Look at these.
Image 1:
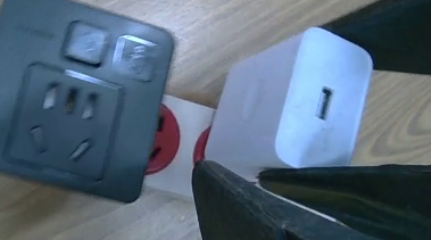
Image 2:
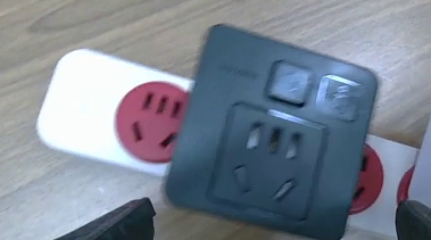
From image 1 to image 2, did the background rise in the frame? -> no
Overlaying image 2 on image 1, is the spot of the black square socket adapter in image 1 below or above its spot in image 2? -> above
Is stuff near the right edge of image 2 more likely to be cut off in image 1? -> no
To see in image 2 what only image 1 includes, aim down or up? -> down
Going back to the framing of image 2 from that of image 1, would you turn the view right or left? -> left
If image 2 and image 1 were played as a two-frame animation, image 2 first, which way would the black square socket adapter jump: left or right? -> left
